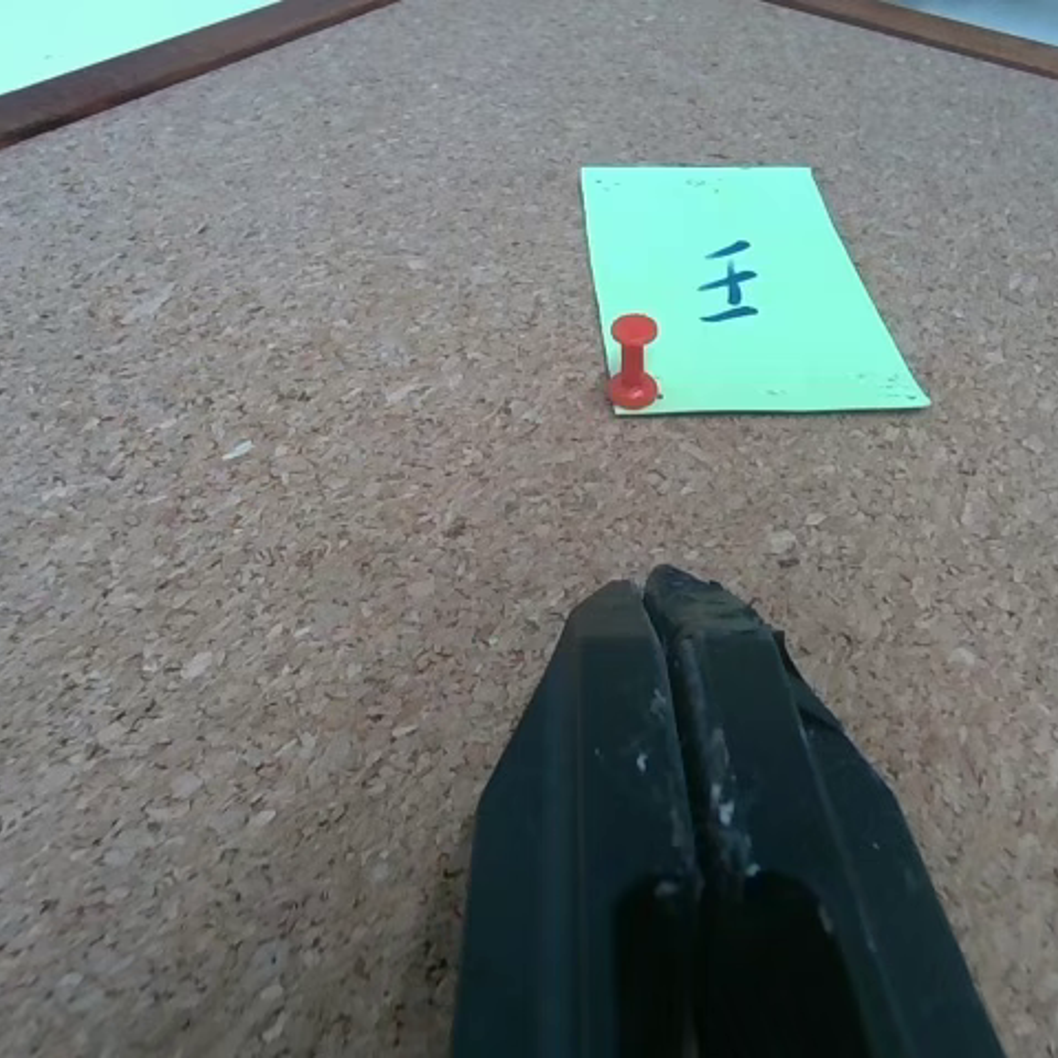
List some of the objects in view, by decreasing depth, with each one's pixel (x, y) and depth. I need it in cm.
1. green sticky note: [757, 303], 15.8 cm
2. red push pin: [631, 386], 13.5 cm

